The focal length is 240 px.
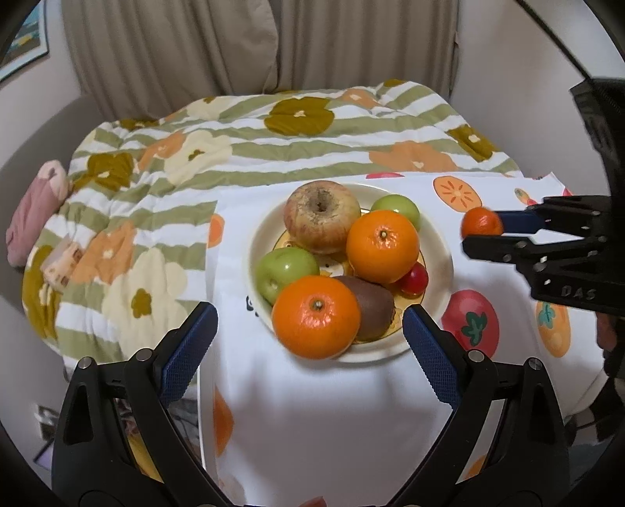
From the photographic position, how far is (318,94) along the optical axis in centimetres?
100.9

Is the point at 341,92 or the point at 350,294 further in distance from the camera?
the point at 341,92

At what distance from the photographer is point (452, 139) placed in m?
0.70

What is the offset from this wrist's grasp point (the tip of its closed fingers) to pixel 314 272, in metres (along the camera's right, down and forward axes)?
(0.004, -0.008, 0.062)

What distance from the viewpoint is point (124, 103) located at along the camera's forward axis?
2.863ft

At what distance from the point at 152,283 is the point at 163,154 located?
20.36 inches

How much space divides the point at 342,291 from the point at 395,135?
72.7 centimetres

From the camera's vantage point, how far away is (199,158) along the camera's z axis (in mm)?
686

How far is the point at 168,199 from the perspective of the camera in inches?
24.13

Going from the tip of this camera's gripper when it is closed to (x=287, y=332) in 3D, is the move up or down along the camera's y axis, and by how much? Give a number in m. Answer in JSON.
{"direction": "down", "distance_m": 0.021}

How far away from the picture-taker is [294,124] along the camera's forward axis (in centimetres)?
77.8

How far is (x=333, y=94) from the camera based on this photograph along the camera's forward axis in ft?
3.29

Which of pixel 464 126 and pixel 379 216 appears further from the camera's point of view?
pixel 464 126

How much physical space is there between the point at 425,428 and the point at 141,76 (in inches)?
61.32

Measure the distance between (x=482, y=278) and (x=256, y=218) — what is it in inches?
11.03

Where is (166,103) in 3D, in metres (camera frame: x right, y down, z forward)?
(-0.800, -0.748, 1.000)

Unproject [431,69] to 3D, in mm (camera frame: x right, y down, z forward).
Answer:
(704, -989, 1012)

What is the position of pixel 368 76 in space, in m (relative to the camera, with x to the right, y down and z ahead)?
(0.315, -0.880, 1.065)

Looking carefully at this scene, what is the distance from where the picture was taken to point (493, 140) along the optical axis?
2.870 ft

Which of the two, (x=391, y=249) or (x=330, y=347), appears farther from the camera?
(x=391, y=249)

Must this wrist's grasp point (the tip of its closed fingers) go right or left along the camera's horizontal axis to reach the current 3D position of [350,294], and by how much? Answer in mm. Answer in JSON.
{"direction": "right", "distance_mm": 26}

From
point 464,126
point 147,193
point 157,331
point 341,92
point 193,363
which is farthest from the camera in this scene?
point 341,92

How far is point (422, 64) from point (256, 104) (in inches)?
38.28

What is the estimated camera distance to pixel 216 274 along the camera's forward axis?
0.774 feet

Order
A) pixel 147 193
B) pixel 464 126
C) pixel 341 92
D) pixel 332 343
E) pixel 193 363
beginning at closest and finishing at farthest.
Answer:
pixel 193 363 < pixel 332 343 < pixel 147 193 < pixel 464 126 < pixel 341 92

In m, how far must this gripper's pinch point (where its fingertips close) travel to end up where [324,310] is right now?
0.01

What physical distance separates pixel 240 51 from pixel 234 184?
0.70 metres
